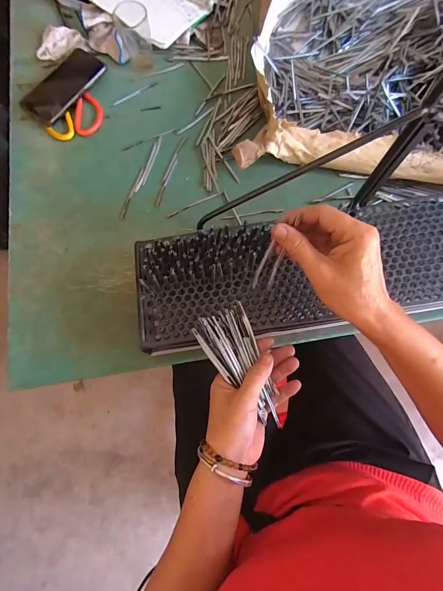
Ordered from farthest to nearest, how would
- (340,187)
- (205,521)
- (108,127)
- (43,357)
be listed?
(108,127), (340,187), (43,357), (205,521)

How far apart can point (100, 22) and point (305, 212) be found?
63.6 cm

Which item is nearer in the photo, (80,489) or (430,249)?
(430,249)

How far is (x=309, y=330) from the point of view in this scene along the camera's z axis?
1.411 feet

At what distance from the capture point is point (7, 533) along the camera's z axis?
96.2 centimetres

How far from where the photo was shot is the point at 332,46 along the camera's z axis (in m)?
0.557

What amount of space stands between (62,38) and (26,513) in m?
1.332

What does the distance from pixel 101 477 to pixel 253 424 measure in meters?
0.903

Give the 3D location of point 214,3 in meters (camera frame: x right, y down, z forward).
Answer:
(-0.014, -0.575, 0.578)

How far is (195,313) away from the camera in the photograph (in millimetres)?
359

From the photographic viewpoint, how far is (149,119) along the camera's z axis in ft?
1.787

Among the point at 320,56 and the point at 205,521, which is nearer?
the point at 205,521

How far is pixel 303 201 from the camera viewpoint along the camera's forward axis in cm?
50.2

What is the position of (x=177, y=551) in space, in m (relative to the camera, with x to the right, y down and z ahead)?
(-0.042, 0.242, 0.278)

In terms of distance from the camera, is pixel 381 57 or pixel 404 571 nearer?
pixel 404 571

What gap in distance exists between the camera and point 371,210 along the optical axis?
48.5 cm

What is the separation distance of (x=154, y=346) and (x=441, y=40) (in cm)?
67.6

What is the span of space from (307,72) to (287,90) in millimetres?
63

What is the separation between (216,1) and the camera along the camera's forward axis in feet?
1.898

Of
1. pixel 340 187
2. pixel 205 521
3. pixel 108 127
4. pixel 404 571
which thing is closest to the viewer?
pixel 404 571

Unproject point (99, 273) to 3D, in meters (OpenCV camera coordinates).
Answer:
(-0.196, -0.035, 0.471)

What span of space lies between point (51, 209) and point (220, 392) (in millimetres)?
428

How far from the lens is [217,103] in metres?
0.542
